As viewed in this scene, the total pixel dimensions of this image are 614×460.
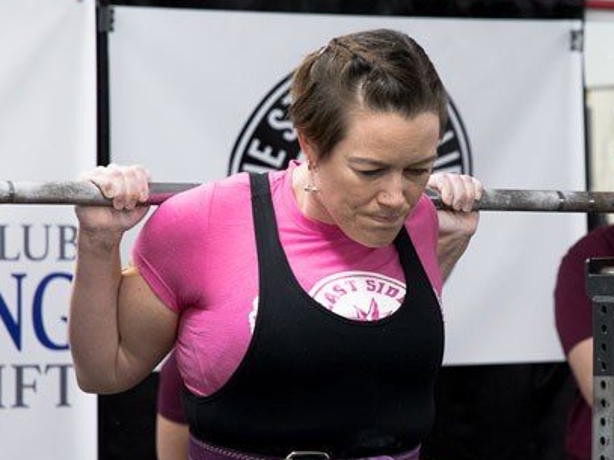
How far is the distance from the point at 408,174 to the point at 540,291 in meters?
2.44

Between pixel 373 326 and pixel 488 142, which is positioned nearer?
pixel 373 326

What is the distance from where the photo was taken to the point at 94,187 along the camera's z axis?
3123 mm

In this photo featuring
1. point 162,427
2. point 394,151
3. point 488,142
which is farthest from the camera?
point 488,142

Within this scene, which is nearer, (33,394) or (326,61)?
(326,61)

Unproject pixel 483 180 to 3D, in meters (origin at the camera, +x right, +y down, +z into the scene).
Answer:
(0.41, -0.12, 5.31)

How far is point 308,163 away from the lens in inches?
122

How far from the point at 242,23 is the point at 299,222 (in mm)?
1998

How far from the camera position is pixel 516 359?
541cm

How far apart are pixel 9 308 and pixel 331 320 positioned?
1954 mm

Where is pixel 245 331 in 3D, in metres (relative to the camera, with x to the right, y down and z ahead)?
(-0.08, 0.13, 3.02)

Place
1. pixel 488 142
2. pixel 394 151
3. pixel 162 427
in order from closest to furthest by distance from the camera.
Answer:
pixel 394 151, pixel 162 427, pixel 488 142

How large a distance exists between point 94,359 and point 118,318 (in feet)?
0.23

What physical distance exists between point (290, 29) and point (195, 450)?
210 centimetres

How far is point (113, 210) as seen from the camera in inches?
123

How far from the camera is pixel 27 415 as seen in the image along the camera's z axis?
490 centimetres

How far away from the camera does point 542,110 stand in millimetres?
5414

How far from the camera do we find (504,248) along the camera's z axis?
17.6 ft

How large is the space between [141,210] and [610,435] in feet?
2.59

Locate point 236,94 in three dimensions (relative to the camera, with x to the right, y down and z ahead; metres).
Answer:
(-0.16, -0.30, 5.09)

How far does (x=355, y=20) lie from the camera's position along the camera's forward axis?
5184 mm

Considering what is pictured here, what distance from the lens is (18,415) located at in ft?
16.0
